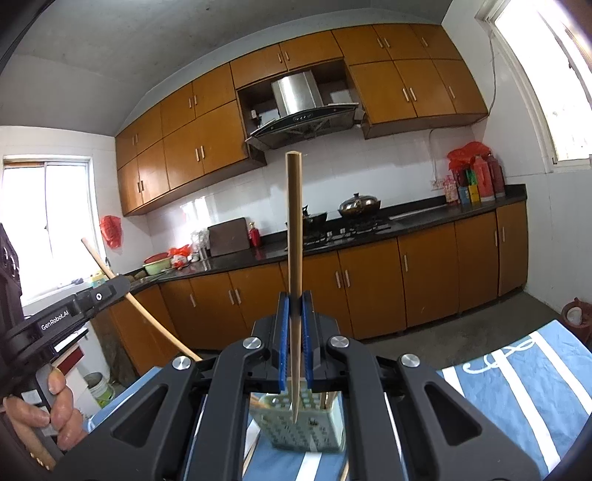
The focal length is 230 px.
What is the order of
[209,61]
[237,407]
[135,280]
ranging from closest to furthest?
[237,407]
[209,61]
[135,280]

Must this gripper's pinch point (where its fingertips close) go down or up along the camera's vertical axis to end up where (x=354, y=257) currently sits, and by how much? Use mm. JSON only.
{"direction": "down", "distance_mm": 69}

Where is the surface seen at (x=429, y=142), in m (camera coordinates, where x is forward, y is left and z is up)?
(1.625, -1.169, 0.856)

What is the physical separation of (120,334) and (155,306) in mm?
451

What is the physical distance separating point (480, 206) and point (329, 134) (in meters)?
1.350

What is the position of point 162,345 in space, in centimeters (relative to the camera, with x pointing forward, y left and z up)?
(155.8, 113.9, -90.0)

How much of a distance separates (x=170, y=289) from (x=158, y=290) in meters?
0.147

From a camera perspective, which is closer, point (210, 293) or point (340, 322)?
point (340, 322)

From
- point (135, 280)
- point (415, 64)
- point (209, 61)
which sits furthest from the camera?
point (135, 280)

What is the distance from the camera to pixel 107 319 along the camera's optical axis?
1193 mm

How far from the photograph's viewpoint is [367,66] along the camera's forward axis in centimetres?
129.7

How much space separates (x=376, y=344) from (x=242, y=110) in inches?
79.68

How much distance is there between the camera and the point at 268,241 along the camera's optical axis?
2.030m

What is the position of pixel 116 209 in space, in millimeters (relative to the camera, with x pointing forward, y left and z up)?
(1887, 1930, 330)

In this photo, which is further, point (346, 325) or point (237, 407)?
point (346, 325)

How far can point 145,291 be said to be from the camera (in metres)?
1.566

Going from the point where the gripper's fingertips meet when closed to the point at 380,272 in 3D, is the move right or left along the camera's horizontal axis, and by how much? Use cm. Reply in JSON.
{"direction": "right", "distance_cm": 52.3}

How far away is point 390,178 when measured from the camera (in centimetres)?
175.7

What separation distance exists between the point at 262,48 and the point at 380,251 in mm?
1862

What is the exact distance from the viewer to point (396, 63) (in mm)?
1242

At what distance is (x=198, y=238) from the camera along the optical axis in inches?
81.54

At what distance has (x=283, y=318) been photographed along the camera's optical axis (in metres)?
0.094

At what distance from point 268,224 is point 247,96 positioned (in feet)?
3.834

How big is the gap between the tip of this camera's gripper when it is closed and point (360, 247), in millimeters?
1275

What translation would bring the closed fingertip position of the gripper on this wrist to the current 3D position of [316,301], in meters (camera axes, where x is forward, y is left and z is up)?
(1.326, -0.130, -0.364)

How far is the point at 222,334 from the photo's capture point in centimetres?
164.9

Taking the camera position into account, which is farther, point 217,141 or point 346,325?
point 217,141
